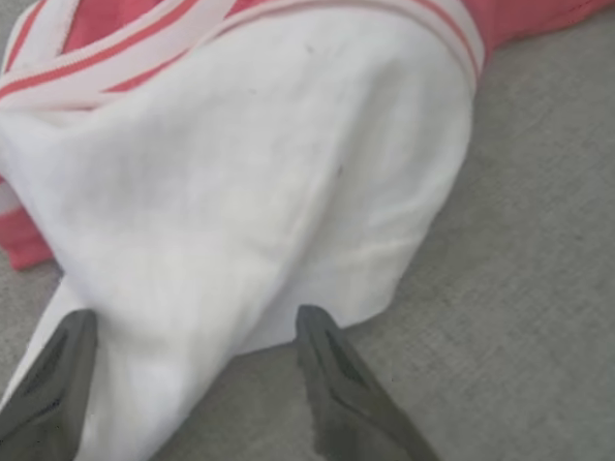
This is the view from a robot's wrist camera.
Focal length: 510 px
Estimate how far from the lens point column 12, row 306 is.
0.107 metres
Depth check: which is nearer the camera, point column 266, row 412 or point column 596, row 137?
Point column 266, row 412
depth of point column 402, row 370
0.116 metres
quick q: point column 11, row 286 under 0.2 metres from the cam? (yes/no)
Yes
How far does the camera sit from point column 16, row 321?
0.105 metres
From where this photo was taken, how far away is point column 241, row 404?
0.104 metres
